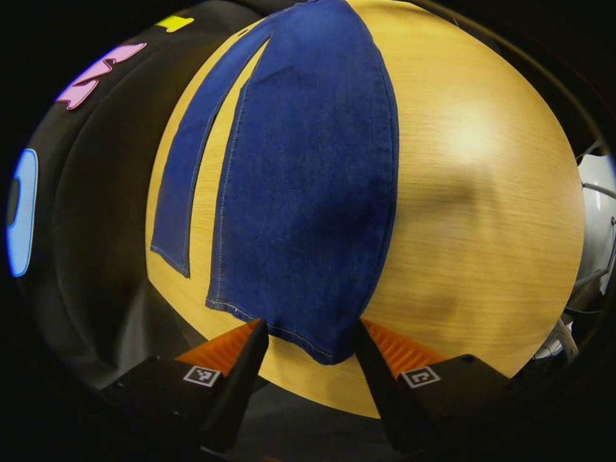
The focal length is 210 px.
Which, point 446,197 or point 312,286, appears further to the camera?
point 312,286

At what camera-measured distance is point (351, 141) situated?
13.3cm

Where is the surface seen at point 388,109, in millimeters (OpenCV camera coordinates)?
(57, -100, 115)

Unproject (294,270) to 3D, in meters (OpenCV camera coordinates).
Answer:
(-0.011, 0.035, 0.157)

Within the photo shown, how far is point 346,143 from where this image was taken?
135 mm

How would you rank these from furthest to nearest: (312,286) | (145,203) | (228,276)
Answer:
1. (145,203)
2. (228,276)
3. (312,286)

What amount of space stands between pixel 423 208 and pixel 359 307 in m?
0.08

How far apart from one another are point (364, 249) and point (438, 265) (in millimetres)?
49

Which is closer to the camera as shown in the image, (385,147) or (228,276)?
(385,147)

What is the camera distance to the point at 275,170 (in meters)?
0.17

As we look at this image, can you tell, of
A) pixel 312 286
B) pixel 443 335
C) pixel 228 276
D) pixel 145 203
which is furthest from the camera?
pixel 145 203

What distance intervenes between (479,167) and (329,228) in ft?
0.37

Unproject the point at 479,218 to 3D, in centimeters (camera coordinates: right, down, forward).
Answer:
(10.1, -0.9, 9.0)

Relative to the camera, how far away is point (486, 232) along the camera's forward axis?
0.09 meters

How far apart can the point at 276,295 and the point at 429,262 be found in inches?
4.83

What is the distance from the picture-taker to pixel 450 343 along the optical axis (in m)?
0.09

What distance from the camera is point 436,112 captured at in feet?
0.33

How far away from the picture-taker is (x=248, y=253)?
0.18m

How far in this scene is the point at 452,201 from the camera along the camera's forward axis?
100 millimetres

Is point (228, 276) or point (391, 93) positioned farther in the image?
point (228, 276)

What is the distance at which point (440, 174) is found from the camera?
0.10 m

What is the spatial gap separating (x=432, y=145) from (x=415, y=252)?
0.263 ft
